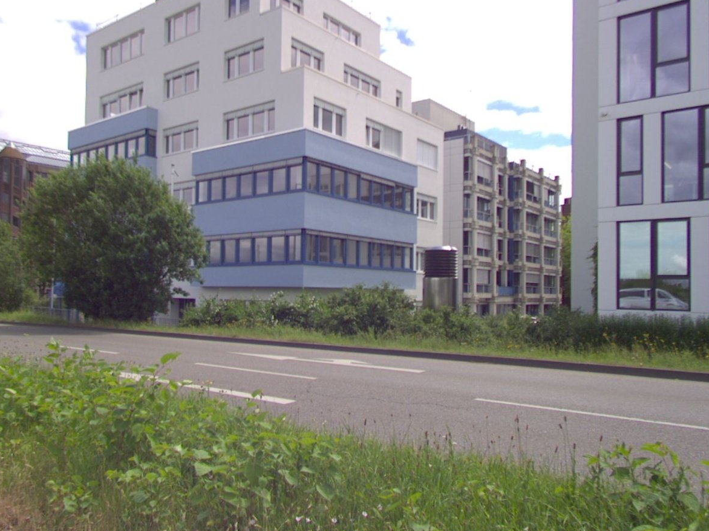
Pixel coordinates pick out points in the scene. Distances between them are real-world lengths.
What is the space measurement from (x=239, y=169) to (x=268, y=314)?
41.2 feet

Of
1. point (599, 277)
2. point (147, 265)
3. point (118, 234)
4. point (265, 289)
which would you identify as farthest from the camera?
point (265, 289)

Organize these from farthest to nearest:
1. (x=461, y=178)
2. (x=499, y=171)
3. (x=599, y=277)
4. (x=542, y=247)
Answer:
(x=542, y=247), (x=499, y=171), (x=461, y=178), (x=599, y=277)

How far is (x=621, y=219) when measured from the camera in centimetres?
2169

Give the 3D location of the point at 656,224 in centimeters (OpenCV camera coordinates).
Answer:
(1000, -133, 2123)

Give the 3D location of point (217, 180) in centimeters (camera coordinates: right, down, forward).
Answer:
(-805, -487, 3482)

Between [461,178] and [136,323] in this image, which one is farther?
[461,178]

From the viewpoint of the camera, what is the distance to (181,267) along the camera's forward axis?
69.6 feet

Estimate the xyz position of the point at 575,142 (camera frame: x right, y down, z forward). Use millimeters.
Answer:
(9948, -5469, 28600)

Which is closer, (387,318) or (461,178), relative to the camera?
(387,318)

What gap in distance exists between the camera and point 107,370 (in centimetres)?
1032

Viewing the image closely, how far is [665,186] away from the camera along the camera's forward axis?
2145 cm

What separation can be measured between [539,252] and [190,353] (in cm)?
6733

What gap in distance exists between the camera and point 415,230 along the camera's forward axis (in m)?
39.9

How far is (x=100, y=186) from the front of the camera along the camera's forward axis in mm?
19932

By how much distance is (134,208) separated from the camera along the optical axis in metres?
19.8

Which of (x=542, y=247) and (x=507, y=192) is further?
(x=542, y=247)

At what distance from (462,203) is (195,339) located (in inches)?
1808

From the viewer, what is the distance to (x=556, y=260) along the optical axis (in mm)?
80193

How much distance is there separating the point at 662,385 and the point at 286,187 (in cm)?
2457

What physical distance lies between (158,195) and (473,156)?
43905 millimetres

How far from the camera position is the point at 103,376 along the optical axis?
9813 mm

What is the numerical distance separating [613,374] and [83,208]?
16537mm
